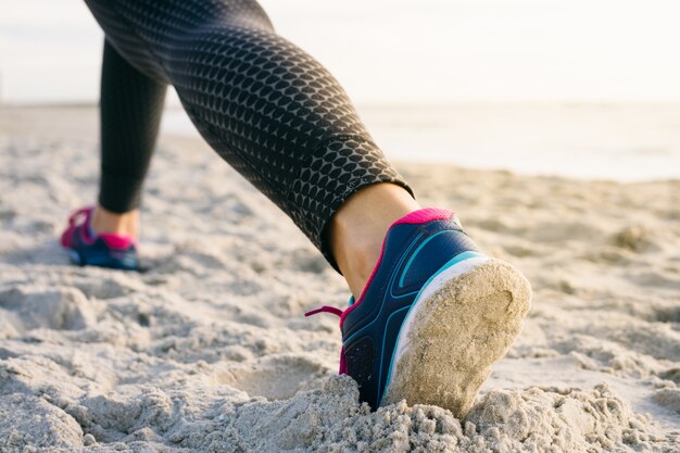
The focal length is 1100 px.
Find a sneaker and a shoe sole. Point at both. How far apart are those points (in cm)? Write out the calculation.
Sneaker: pixel (429, 315), depth ~ 97.9 cm
Shoe sole: pixel (457, 334), depth ~ 99.2 cm
Gap across the image ~ 3.2 cm
Depth gap = 99.2 - 97.9 = 1.3 cm
Distance = sqrt(gap across the image**2 + depth gap**2) = sqrt(3.2**2 + 1.3**2) = 3.5 cm
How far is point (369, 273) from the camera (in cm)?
103.4
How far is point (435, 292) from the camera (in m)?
0.977
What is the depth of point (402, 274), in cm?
100.4
